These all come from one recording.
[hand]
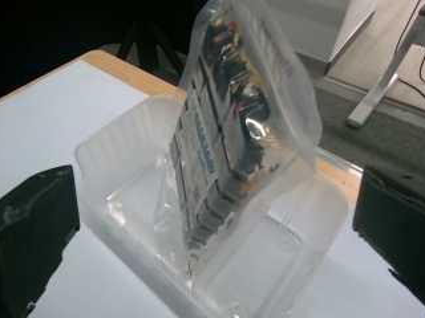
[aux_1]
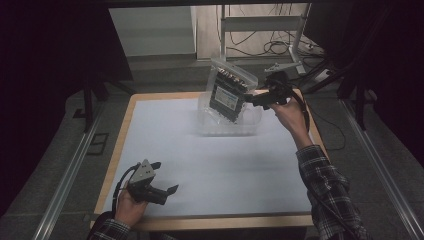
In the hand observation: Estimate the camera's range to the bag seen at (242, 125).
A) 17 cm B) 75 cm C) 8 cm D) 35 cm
A)
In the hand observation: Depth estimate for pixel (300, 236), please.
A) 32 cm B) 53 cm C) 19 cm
A)
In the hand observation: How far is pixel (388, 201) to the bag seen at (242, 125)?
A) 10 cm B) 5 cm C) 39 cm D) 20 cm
A)
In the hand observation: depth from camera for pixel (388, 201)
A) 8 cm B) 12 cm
A)
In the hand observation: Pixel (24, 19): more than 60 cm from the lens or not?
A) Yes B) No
A)
